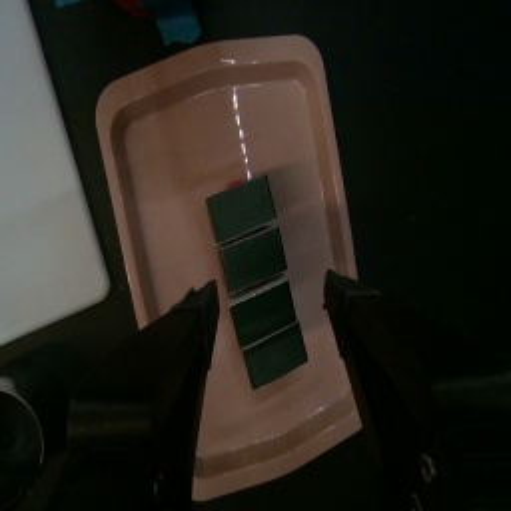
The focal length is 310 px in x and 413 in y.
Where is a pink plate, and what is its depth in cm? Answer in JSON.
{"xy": [160, 120], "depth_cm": 20.8}
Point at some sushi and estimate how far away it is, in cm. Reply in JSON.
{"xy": [254, 260], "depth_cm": 19.3}
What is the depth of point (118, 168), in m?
0.200
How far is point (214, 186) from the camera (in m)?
0.216
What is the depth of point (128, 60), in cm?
20.2
